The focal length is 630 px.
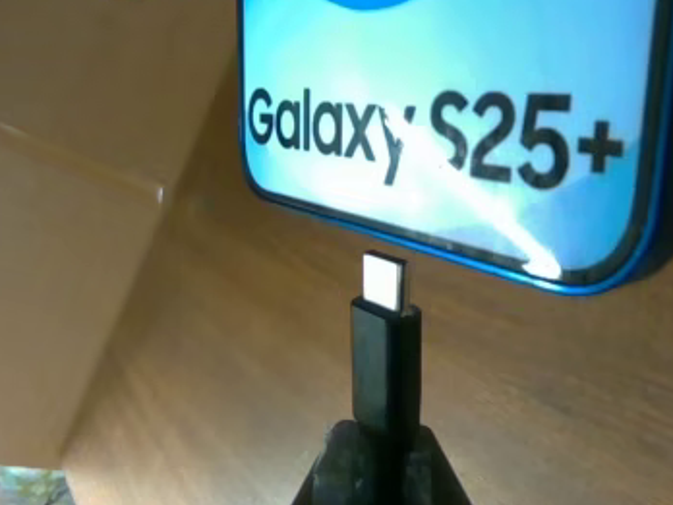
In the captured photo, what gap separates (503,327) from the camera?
38.7cm

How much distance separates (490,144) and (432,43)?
14 millimetres

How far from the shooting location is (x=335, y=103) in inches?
3.29

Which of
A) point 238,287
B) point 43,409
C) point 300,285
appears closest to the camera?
point 300,285

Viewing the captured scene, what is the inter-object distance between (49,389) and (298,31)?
0.889m

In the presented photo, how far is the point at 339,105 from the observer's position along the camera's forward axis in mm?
83

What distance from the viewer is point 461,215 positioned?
0.068 meters

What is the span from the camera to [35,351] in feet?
2.781

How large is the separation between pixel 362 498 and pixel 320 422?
436mm

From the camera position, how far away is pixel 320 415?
49.8 centimetres

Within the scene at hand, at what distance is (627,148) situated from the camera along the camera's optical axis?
5.2cm

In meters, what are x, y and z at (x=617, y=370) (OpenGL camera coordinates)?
(0.149, -0.062, -0.322)

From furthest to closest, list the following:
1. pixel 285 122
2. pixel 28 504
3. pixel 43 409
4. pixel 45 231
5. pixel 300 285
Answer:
1. pixel 28 504
2. pixel 43 409
3. pixel 45 231
4. pixel 300 285
5. pixel 285 122

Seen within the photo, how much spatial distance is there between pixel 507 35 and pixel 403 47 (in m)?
0.015

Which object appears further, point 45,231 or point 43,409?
point 43,409

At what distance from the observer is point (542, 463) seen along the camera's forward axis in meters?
0.341

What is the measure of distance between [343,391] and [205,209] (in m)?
0.373

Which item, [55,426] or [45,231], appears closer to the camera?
[45,231]

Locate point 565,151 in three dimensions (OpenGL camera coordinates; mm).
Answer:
(21, 9, -56)

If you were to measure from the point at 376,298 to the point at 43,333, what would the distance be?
0.852 m

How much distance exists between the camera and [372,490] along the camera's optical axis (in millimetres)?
74

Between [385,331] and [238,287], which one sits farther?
[238,287]

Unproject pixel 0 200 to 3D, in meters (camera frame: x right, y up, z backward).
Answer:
(-0.396, 0.063, -0.781)
